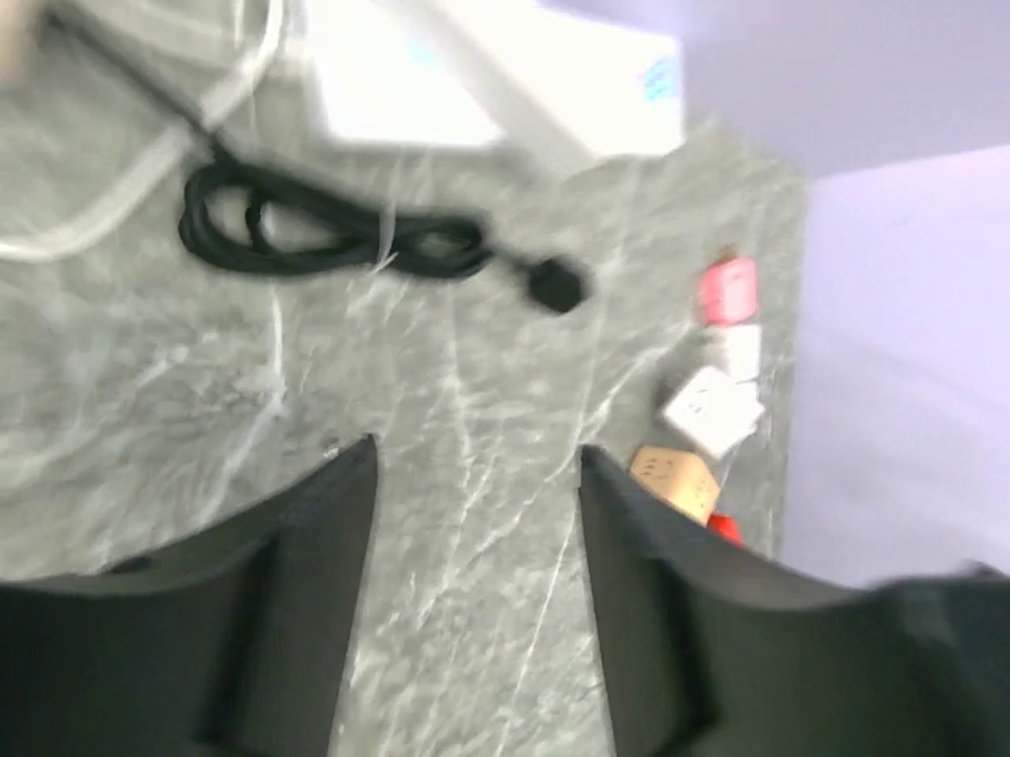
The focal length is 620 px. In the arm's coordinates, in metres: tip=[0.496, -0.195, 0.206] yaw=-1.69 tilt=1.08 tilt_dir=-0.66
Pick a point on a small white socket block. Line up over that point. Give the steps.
Small white socket block: pixel (710, 410)
Where the gripper would land: (209, 411)
Gap right in the picture ≈ 0.369 m
Gap up in the picture ≈ -0.011 m
Picture right, in the arm's axes = (cos(yaw), sin(yaw)) = (cos(-1.69), sin(-1.69)) = (-0.119, -0.993)
Picture up, in the arm's axes = (-sin(yaw), cos(yaw)) = (0.993, -0.119)
Move = gap right × picture right + gap up × picture up = 0.369 × (-0.119, -0.993) + (-0.011) × (0.993, -0.119) = (-0.055, -0.365) m
Target = tip + move = (0.496, -0.195) + (-0.055, -0.365) = (0.441, -0.560) m
Length of the move = √((-0.055)² + (-0.365)²) = 0.369 m
Already lined up (within 0.02 m)? 0.369 ≥ 0.02, so no
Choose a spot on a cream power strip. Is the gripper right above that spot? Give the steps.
Cream power strip: pixel (458, 74)
Where the gripper would land: (209, 411)
Gap right in the picture ≈ 0.102 m
Gap up in the picture ≈ 0.171 m
Picture right, in the arm's axes = (cos(yaw), sin(yaw)) = (cos(-1.69), sin(-1.69)) = (-0.119, -0.993)
Picture up, in the arm's axes = (-sin(yaw), cos(yaw)) = (0.993, -0.119)
Move = gap right × picture right + gap up × picture up = 0.102 × (-0.119, -0.993) + 0.171 × (0.993, -0.119) = (0.158, -0.122) m
Target = tip + move = (0.496, -0.195) + (0.158, -0.122) = (0.654, -0.317) m
Length of the move = √(0.158² + (-0.122)²) = 0.200 m
Lined up (within 0.02 m)? 0.200 ≥ 0.02, so no
